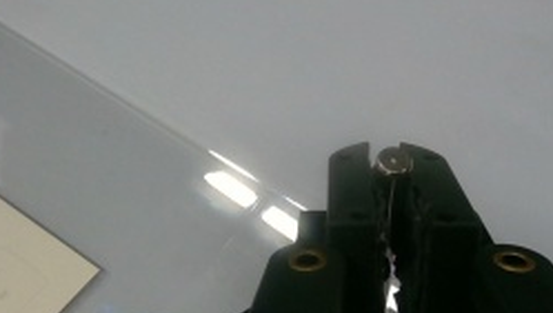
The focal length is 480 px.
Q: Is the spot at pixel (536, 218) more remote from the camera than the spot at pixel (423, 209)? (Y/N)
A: Y
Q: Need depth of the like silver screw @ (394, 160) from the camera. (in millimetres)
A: 97 millimetres
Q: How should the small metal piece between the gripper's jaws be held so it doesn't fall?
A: With a firm, steady grip
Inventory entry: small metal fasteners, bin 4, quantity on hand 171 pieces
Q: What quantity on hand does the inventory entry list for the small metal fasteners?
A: 171 pieces
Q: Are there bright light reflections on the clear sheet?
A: Yes, there are
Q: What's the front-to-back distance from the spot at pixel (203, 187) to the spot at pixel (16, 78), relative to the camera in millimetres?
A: 52 millimetres
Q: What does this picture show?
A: A black gripper holds a small shiny metal piece above a pale surface, with a clear sheet and the corner of a cream-coloured flat piece to the left.
